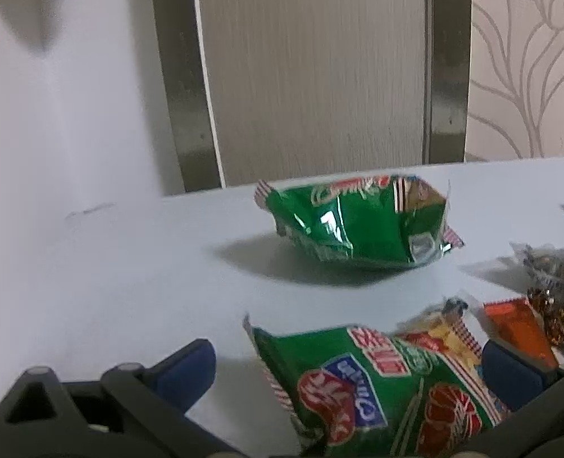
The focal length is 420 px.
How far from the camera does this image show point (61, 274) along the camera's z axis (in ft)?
1.182

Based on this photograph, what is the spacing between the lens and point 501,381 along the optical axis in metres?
0.104

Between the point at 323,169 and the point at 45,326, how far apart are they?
0.391 metres

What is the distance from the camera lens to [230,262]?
343 millimetres

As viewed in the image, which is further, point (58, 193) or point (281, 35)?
point (58, 193)

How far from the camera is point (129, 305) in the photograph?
31.0cm

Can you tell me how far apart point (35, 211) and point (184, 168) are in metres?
0.217

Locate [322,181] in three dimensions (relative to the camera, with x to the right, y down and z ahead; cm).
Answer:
(4.3, -5.2, 45.4)

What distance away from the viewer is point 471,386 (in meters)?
0.152

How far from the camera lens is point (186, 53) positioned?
0.465 meters

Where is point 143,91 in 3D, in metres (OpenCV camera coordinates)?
(-0.198, -0.189, 0.539)

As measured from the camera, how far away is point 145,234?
1.320ft

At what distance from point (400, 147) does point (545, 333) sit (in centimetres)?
36.2

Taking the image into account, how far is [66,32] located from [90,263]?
0.354 m

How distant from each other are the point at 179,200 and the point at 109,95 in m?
0.223

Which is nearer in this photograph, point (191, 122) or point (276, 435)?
point (276, 435)

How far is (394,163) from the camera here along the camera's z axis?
54.6 cm

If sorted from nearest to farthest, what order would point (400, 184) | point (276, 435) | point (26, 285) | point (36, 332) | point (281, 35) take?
point (276, 435), point (400, 184), point (36, 332), point (26, 285), point (281, 35)

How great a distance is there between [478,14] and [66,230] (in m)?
0.599

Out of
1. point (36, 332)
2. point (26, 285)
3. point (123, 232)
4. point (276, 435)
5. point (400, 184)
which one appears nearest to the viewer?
point (276, 435)

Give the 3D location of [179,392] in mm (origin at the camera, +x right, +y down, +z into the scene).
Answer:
(-29, 43, 104)

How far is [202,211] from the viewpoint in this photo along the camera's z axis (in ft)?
1.400

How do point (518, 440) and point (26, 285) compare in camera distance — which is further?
point (26, 285)
